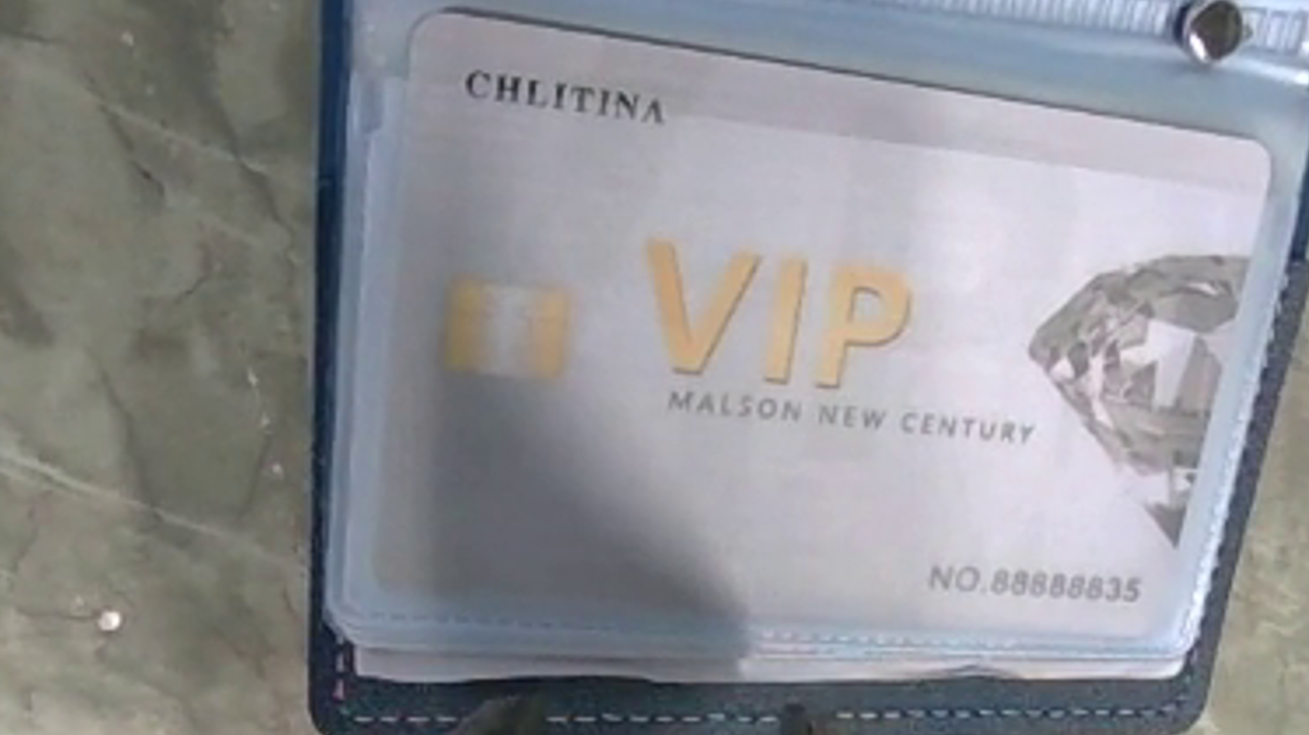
The navy-blue folding card holder at (946, 708) lands on which side, right or left, if the image is flipped side-to-side?

Left.

Suppose the navy-blue folding card holder at (946, 708) and a cup placed at the exact middle of the image trade positions. Which way does the navy-blue folding card holder at (946, 708) travel, left or right?

Left.

